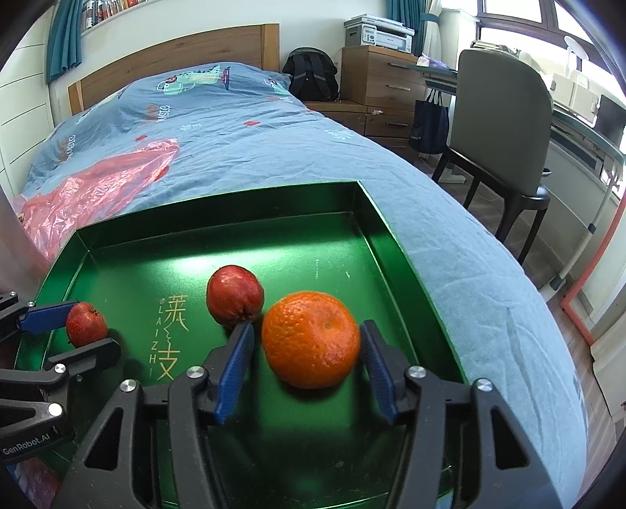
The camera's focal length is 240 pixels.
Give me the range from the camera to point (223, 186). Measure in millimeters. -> 254
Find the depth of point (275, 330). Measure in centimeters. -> 10
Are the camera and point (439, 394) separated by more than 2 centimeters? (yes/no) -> Yes
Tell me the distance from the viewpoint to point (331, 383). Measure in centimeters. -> 9
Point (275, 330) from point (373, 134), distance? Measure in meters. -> 1.60
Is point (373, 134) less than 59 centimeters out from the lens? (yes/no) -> No
